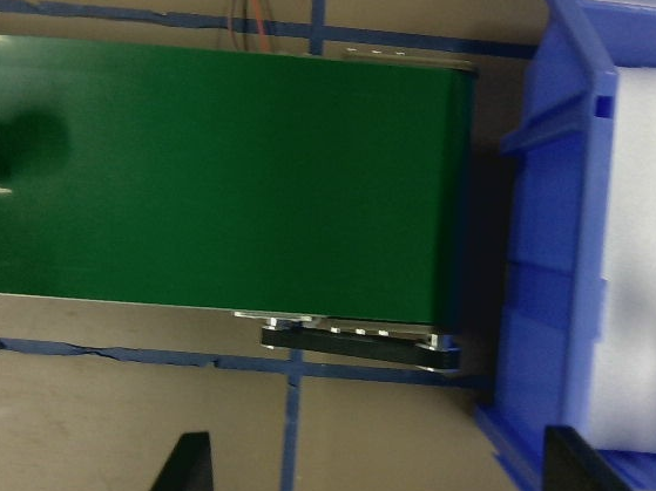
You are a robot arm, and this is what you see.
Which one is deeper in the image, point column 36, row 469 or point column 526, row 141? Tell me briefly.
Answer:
That would be point column 36, row 469.
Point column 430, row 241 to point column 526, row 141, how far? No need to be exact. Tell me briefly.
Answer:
Somewhere around 88mm.
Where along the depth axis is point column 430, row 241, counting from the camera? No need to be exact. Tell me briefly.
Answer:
313mm, roughly.
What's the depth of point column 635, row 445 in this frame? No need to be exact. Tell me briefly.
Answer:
It's about 369mm away.
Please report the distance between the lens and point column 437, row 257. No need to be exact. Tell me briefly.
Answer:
I'd estimate 314mm.
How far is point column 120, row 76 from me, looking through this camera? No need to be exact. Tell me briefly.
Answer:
The camera is 308mm from point column 120, row 76.
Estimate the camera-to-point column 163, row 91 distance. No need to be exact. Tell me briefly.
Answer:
Approximately 308mm.
